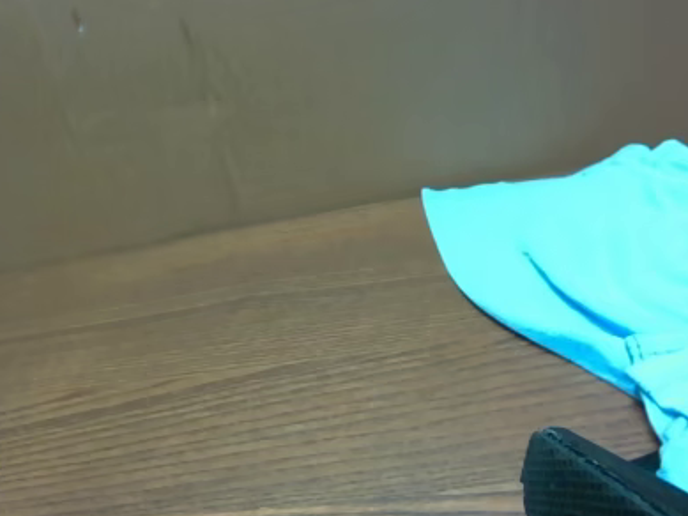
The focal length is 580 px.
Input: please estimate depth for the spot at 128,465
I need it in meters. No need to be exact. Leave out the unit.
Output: 0.34
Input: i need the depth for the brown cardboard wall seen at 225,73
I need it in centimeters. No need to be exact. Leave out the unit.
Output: 56
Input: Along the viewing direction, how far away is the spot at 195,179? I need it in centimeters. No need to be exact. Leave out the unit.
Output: 61
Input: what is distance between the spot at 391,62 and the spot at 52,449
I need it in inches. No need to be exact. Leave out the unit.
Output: 18
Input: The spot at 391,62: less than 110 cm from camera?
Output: yes
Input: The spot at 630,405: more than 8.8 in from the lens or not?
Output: yes
